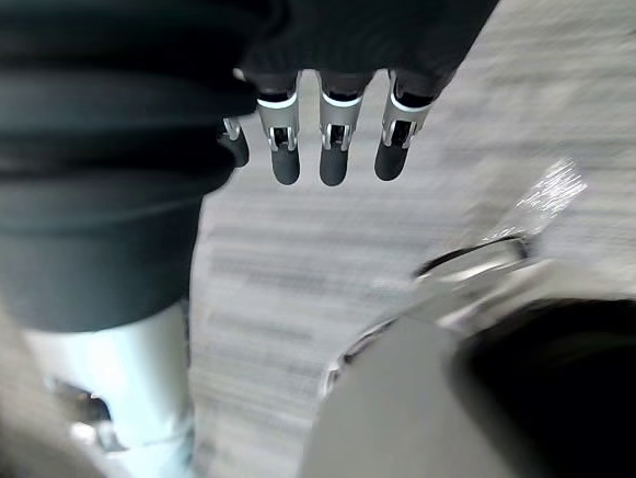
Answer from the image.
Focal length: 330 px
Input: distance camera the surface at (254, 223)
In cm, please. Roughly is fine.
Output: 73 centimetres
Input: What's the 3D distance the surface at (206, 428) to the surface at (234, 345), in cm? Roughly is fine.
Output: 21 centimetres
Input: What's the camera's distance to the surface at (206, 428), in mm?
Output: 746 millimetres
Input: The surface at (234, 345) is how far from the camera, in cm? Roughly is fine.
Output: 73 centimetres
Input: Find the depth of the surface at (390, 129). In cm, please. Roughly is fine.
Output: 14 centimetres
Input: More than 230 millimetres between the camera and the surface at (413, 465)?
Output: no
